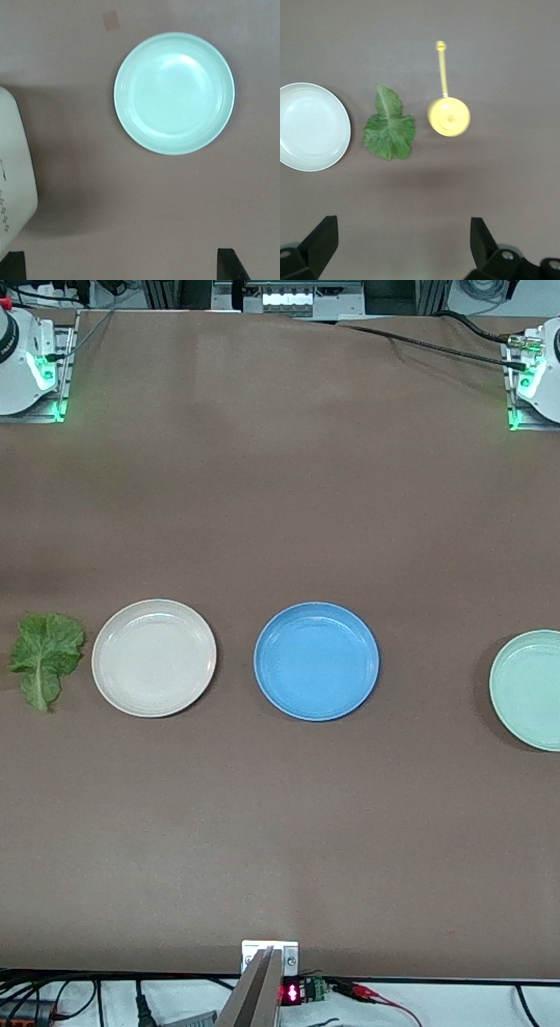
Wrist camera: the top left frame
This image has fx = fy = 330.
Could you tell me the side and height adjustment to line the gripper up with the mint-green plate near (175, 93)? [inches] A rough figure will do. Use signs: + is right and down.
[2, -4]
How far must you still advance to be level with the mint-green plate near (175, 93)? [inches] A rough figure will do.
16
